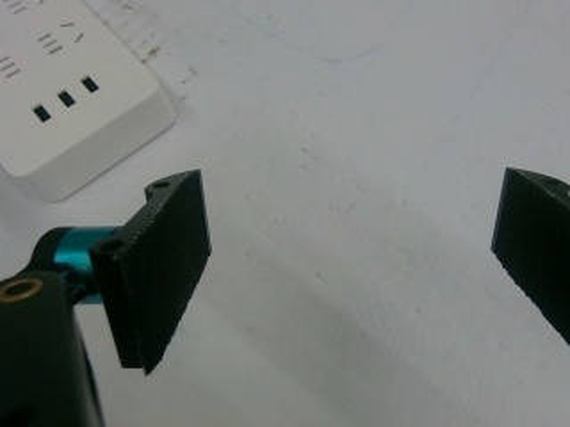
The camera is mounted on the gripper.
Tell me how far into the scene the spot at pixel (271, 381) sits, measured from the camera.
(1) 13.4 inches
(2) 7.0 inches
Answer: (2) 7.0 inches
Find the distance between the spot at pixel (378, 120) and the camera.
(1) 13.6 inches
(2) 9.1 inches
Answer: (2) 9.1 inches
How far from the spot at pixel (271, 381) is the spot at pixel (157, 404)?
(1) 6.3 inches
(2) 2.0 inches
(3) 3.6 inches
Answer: (2) 2.0 inches
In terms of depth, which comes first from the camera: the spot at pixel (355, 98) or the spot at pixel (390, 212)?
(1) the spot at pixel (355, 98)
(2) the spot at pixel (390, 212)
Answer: (2) the spot at pixel (390, 212)
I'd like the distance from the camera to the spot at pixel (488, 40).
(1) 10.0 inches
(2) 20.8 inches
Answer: (1) 10.0 inches
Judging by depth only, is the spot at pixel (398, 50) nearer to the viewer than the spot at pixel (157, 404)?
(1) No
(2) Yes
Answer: (1) No
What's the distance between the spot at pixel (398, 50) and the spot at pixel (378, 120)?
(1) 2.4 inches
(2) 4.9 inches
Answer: (1) 2.4 inches
